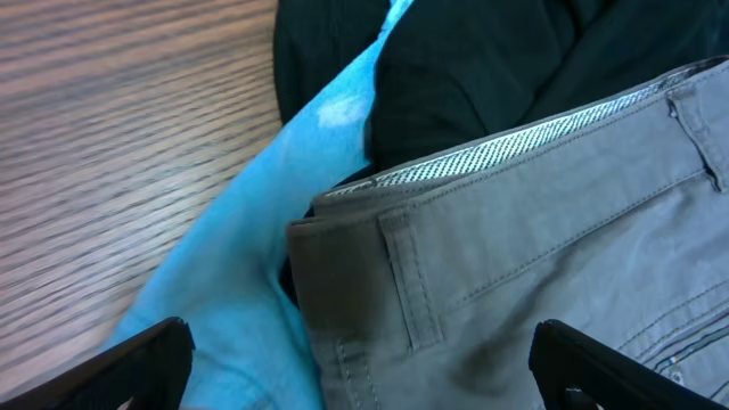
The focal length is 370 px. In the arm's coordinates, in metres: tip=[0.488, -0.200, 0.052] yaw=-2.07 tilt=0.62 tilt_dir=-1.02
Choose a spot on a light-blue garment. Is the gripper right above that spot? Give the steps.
Light-blue garment: pixel (246, 216)
Where the gripper would land: (332, 317)
Gap right in the picture ≈ -0.028 m
Gap up in the picture ≈ 0.033 m
Picture right, in the arm's axes = (cos(yaw), sin(yaw)) = (cos(-2.07), sin(-2.07)) = (-0.479, -0.878)
Picture up, in the arm's axes = (-sin(yaw), cos(yaw)) = (0.878, -0.479)
Move = gap right × picture right + gap up × picture up = -0.028 × (-0.479, -0.878) + 0.033 × (0.878, -0.479) = (0.042, 0.009) m
New position = tip + move = (0.488, -0.200) + (0.042, 0.009) = (0.530, -0.191) m
Length of the move = √(0.042² + 0.009²) = 0.043 m
Lined up (within 0.02 m)? 0.043 ≥ 0.02, so no
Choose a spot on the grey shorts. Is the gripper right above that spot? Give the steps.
Grey shorts: pixel (638, 289)
Where the gripper would land: (332, 317)
Gap right in the picture ≈ 0.125 m
Gap up in the picture ≈ 0.007 m
Picture right, in the arm's axes = (cos(yaw), sin(yaw)) = (cos(-2.07), sin(-2.07)) = (-0.479, -0.878)
Picture up, in the arm's axes = (-sin(yaw), cos(yaw)) = (0.878, -0.479)
Move = gap right × picture right + gap up × picture up = 0.125 × (-0.479, -0.878) + 0.007 × (0.878, -0.479) = (-0.054, -0.113) m
New position = tip + move = (0.488, -0.200) + (-0.054, -0.113) = (0.434, -0.313) m
Length of the move = √((-0.054)² + (-0.113)²) = 0.125 m
Lined up (within 0.02 m)? 0.125 ≥ 0.02, so no
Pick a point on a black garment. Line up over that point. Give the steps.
Black garment: pixel (457, 57)
Where the gripper would land: (332, 317)
Gap right in the picture ≈ 0.051 m
Gap up in the picture ≈ 0.099 m
Picture right, in the arm's axes = (cos(yaw), sin(yaw)) = (cos(-2.07), sin(-2.07)) = (-0.479, -0.878)
Picture up, in the arm's axes = (-sin(yaw), cos(yaw)) = (0.878, -0.479)
Move = gap right × picture right + gap up × picture up = 0.051 × (-0.479, -0.878) + 0.099 × (0.878, -0.479) = (0.062, -0.092) m
New position = tip + move = (0.488, -0.200) + (0.062, -0.092) = (0.550, -0.292) m
Length of the move = √(0.062² + (-0.092)²) = 0.111 m
Lined up already (within 0.02 m)? 0.111 ≥ 0.02, so no
